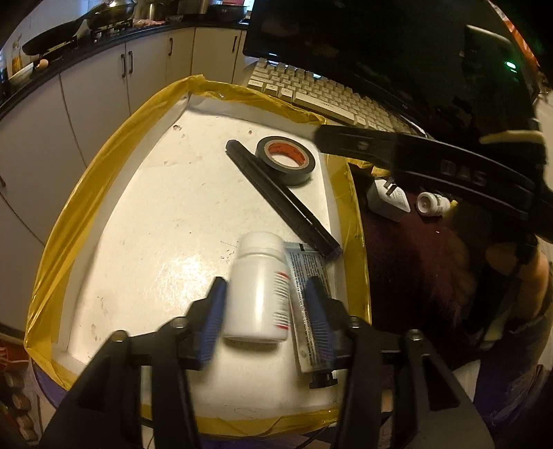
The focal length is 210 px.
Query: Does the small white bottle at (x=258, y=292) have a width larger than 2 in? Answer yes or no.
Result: no
